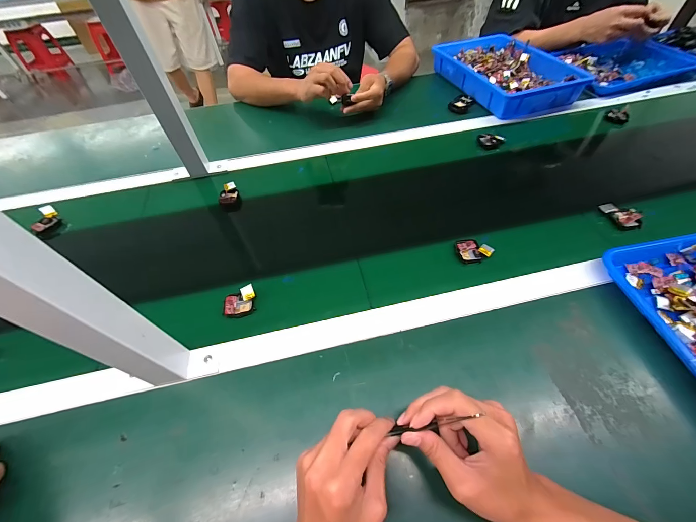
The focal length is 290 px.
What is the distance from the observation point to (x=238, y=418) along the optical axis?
0.35m

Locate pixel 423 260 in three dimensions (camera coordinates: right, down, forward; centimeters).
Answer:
(12.4, 0.0, 47.8)

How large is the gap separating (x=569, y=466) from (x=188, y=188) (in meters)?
0.78

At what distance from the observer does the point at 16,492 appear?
0.32 meters

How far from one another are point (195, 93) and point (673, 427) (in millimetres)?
2617

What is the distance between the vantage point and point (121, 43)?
435 millimetres

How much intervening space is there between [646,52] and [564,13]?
276mm

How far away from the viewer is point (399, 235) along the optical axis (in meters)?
0.65

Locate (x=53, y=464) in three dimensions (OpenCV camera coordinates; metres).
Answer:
(-0.334, 0.230, 0.331)

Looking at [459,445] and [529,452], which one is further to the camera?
[529,452]

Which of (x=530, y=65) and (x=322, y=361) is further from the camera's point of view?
(x=530, y=65)

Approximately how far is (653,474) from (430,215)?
0.46m

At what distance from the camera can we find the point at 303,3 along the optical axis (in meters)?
0.79

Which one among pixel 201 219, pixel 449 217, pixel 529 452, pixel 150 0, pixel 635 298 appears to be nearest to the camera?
pixel 529 452

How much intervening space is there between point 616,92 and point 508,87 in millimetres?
260

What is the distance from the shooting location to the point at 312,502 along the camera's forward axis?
24.1 cm

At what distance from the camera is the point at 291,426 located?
342 millimetres

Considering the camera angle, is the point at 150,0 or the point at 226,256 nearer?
the point at 226,256

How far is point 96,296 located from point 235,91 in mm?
747

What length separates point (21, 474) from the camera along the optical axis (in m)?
0.33

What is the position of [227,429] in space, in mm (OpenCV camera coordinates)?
(-141, 197, 342)

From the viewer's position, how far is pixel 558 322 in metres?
0.40

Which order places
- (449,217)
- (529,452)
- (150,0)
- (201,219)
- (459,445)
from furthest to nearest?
(150,0) > (201,219) > (449,217) > (529,452) > (459,445)
